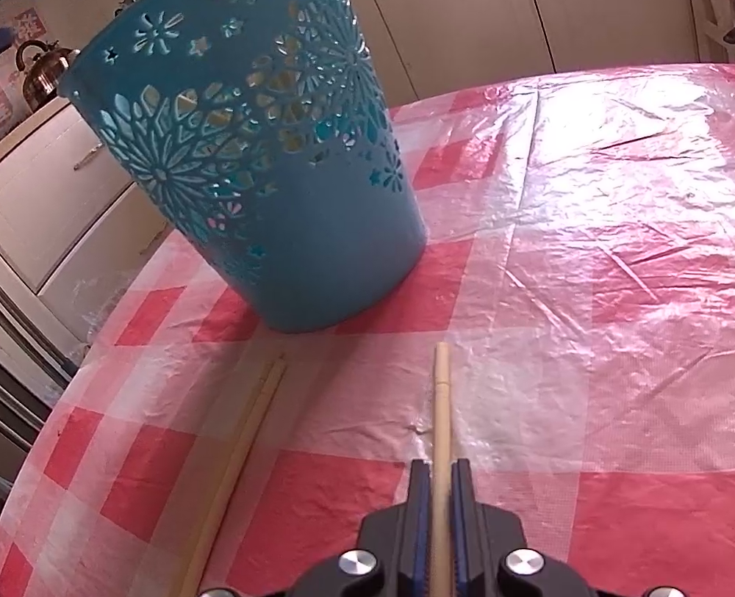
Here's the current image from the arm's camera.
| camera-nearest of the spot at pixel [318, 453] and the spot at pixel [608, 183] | spot at pixel [318, 453] |
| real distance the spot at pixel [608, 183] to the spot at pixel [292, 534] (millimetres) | 201 |
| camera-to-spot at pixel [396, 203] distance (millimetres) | 192 |
